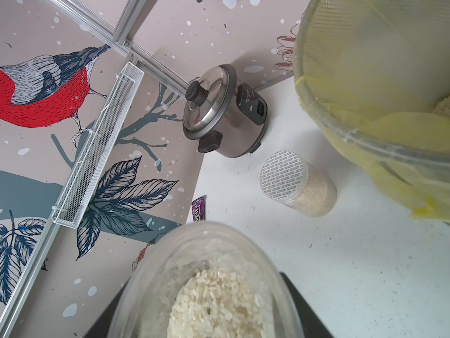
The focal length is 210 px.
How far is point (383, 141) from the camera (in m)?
0.12
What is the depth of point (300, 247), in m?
0.41
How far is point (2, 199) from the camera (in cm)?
51.9
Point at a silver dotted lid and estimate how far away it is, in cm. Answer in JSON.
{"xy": [283, 172], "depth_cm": 35.7}
